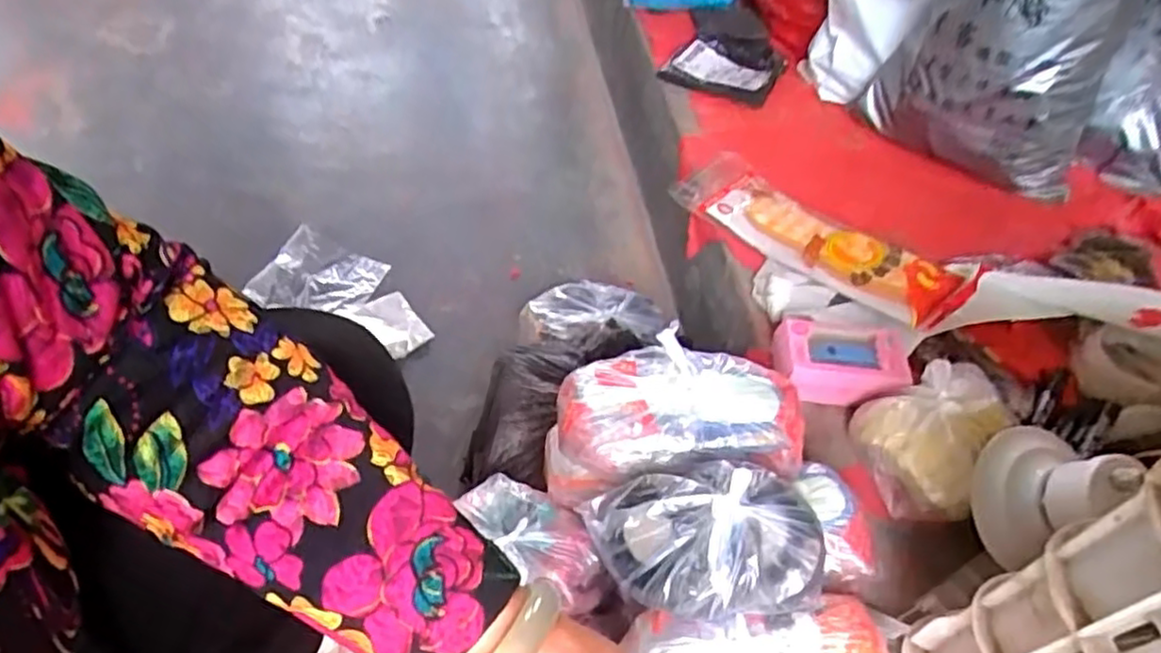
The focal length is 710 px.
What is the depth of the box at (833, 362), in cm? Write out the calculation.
Opposite edges: (772, 357), (911, 374)
Real size ≈ 13.3 cm
Apparent size = sqrt((911 - 772)^2 + (374 - 357)^2) = 140 px
Distance = focal length * real size / apparent size = 710 * 13.3 / 140 = 67.5 cm
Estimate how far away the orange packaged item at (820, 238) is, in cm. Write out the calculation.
Opposite edges: (693, 173), (952, 308)
Real size ≈ 32.5 cm
Apparent size = sqrt((952 - 693)^2 + (308 - 173)^2) = 292 px
Distance = focal length * real size / apparent size = 710 * 32.5 / 292 = 79.0 cm
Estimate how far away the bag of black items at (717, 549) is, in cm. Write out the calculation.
Opposite edges: (597, 552), (821, 527)
Real size ≈ 16.6 cm
Apparent size = sqrt((821 - 597)^2 + (552 - 527)^2) = 225 px
Distance = focal length * real size / apparent size = 710 * 16.6 / 225 = 52.4 cm
